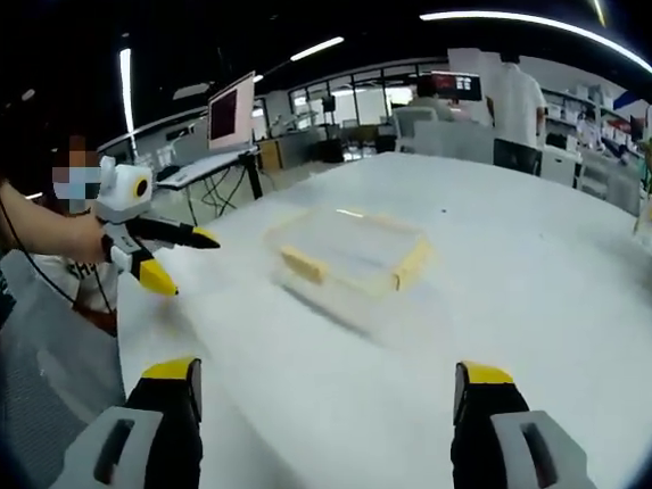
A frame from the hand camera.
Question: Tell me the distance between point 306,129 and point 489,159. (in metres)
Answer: 4.613

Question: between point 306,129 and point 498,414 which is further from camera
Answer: point 306,129

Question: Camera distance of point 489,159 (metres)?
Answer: 1.035

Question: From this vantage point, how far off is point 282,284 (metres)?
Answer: 0.321

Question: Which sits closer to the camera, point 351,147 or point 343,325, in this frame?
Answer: point 343,325

